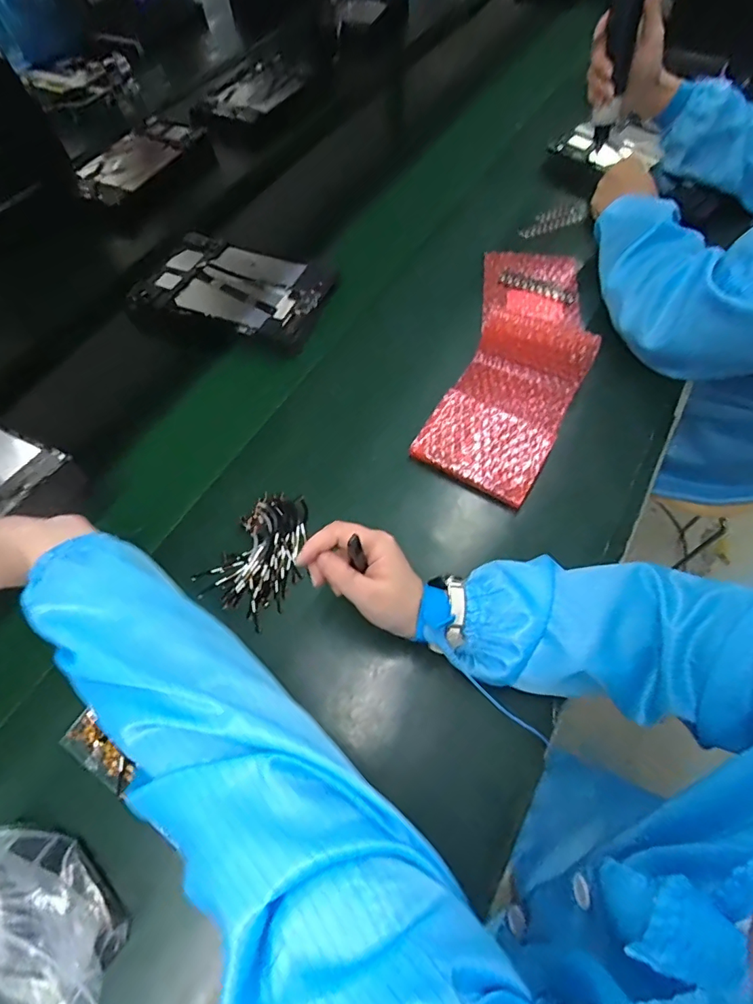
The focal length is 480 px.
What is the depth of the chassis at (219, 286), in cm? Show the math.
Endpoints: (132, 288), (310, 332)
Real size ≈ 23.9 cm
Size in pixels = sqrt((310 - 132)^2 + (332 - 288)^2) = 183 px
Depth = focal length * real size / size in pixels = 480 * 23.9 / 183 = 62.7 cm
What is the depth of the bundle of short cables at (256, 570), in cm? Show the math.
Endpoints: (307, 506), (222, 607)
Real size ≈ 12.6 cm
Size in pixels = sqrt((307 - 222)^2 + (607 - 506)^2) = 132 px
Depth = focal length * real size / size in pixels = 480 * 12.6 / 132 = 45.8 cm
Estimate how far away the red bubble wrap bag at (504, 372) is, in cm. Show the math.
Endpoints: (564, 255), (473, 489)
Real size ≈ 28.5 cm
Size in pixels = sqrt((564 - 473)^2 + (489 - 255)^2) = 251 px
Depth = focal length * real size / size in pixels = 480 * 28.5 / 251 = 54.5 cm
